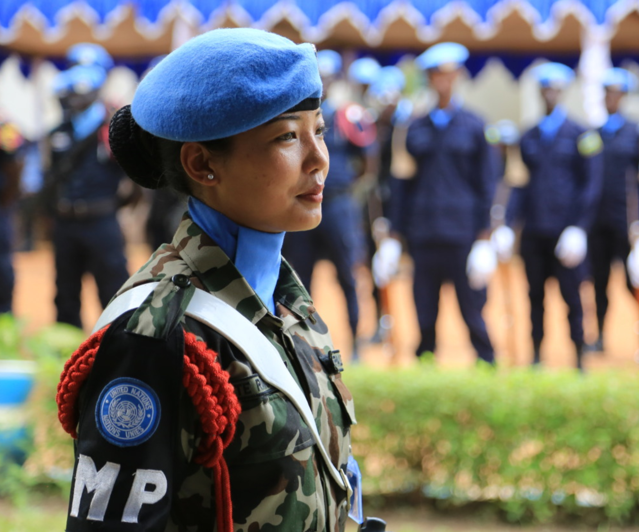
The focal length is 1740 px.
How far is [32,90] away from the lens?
99.5 ft

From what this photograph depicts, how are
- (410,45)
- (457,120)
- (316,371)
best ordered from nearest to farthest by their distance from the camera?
(316,371)
(457,120)
(410,45)

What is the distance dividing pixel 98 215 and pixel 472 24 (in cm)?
469

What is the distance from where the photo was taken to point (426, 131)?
1090 cm

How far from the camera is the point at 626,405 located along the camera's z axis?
22.9 ft

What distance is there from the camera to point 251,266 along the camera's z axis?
2604 millimetres

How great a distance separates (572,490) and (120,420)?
5.13 m

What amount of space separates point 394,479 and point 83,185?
472cm

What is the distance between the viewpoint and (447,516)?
23.9ft

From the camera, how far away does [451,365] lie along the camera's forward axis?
9719 millimetres

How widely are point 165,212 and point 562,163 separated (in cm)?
345

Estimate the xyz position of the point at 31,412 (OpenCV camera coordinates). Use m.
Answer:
(-1.19, 0.61, 7.19)

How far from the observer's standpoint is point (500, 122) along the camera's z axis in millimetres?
22750

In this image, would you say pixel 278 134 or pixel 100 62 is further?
pixel 100 62

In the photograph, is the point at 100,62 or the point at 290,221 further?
the point at 100,62

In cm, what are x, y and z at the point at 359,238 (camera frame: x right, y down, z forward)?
(33, -22, 1418)

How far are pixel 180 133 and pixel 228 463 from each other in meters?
0.45

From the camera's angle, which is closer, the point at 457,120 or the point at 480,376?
the point at 480,376

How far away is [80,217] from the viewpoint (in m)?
11.3

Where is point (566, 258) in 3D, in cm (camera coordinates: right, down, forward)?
(166, -5, 1166)

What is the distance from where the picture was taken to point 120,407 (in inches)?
84.6

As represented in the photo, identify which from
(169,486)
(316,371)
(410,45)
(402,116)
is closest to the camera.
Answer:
(169,486)

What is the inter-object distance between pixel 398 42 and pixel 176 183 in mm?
16191
